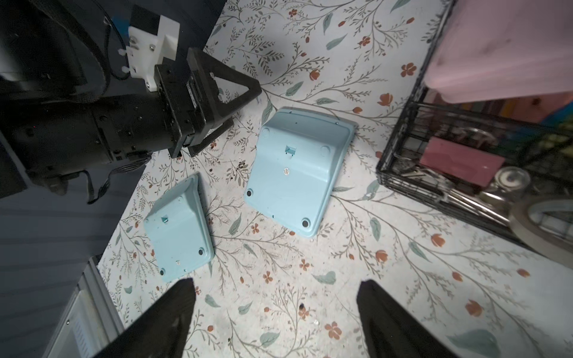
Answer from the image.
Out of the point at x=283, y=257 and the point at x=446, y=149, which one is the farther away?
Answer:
The point at x=283, y=257
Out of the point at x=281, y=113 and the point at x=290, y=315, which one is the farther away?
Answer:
The point at x=281, y=113
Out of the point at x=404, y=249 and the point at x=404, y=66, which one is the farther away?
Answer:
The point at x=404, y=66
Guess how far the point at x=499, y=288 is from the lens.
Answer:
6.7 inches
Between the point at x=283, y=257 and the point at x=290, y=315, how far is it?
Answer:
2.4 inches
